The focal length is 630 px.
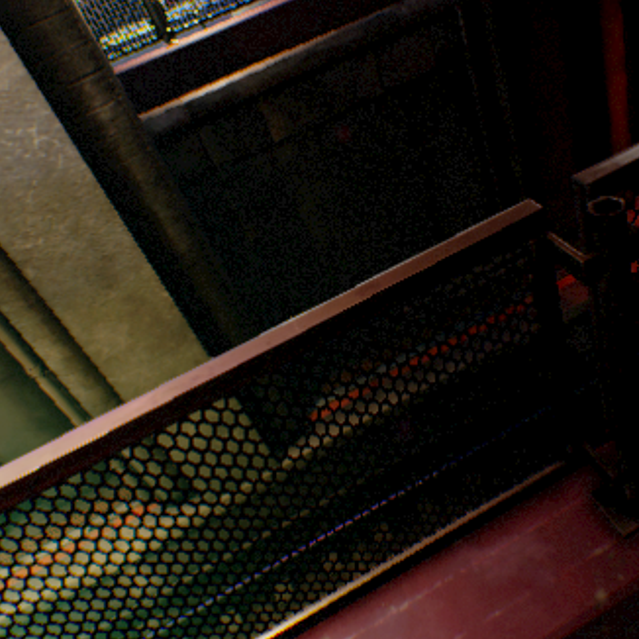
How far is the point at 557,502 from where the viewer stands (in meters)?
2.36

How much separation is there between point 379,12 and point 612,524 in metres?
11.0

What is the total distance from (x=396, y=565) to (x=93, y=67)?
794 centimetres

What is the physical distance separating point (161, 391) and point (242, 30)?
10.6 metres

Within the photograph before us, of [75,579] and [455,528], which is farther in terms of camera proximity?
[75,579]

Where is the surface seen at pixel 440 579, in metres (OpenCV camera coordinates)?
(0.45, 0.92, 2.33)

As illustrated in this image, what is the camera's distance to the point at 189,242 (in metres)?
9.95

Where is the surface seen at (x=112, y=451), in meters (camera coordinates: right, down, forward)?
(-0.50, 0.31, 1.63)

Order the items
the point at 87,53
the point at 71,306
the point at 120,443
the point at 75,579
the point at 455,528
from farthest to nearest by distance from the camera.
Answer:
the point at 75,579, the point at 71,306, the point at 87,53, the point at 455,528, the point at 120,443

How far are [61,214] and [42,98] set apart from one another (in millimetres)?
1562

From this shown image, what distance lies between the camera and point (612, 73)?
12232mm

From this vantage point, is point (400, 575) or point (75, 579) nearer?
point (400, 575)

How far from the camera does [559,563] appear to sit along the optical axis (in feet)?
7.25

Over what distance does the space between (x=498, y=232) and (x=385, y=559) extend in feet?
4.24

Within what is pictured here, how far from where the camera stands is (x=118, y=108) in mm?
8602

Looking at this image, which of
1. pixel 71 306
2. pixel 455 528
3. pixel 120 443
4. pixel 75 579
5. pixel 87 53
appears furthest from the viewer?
pixel 75 579

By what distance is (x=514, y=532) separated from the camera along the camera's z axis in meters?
2.35

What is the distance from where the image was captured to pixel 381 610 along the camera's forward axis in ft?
7.66

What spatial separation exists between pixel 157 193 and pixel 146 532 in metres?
6.73

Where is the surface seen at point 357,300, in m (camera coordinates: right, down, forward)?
(0.11, -0.06, 1.62)

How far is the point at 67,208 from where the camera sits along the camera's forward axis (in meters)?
8.70

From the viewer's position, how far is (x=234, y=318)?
10979 mm
